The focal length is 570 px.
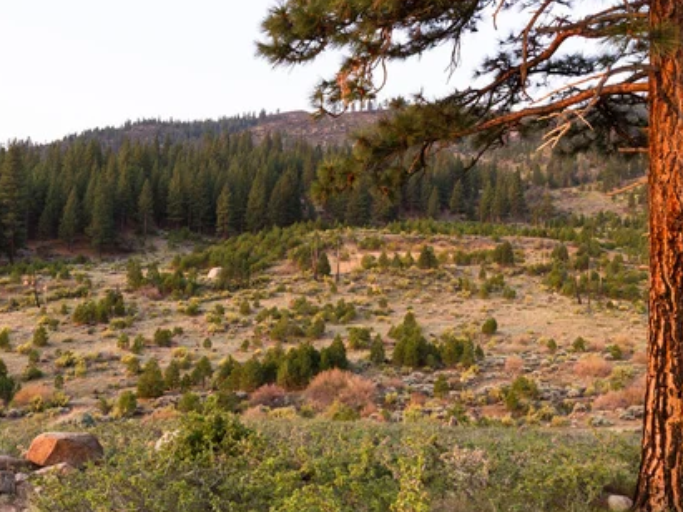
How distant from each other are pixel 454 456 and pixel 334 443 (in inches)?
79.1

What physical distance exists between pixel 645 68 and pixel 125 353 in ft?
70.3

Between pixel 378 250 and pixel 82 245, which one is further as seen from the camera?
pixel 82 245

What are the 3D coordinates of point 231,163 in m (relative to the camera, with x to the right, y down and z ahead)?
(-14.32, -11.96, 73.09)

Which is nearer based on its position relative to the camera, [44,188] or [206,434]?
[206,434]

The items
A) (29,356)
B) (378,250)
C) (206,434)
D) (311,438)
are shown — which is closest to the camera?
(206,434)

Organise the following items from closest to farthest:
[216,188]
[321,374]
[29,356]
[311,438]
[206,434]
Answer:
[206,434] < [311,438] < [321,374] < [29,356] < [216,188]

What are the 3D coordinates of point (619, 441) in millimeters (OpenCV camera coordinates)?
(3311, 2229, 7095)

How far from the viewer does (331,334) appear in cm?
2430

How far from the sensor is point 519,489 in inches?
171

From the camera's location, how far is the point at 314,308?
27539 mm

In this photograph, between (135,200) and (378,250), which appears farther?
(135,200)

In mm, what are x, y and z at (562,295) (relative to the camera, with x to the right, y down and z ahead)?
(11722, 2105, 31463)

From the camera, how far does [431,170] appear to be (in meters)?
5.35

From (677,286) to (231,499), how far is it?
3.32 meters

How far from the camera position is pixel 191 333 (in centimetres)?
2507

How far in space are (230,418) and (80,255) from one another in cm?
5131

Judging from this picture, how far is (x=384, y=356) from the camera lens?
1993 centimetres

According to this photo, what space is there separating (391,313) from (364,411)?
42.6ft

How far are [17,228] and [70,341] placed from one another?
30949 mm

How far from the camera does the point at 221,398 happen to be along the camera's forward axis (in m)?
15.0

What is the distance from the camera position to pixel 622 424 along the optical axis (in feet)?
43.2

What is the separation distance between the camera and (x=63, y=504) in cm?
305
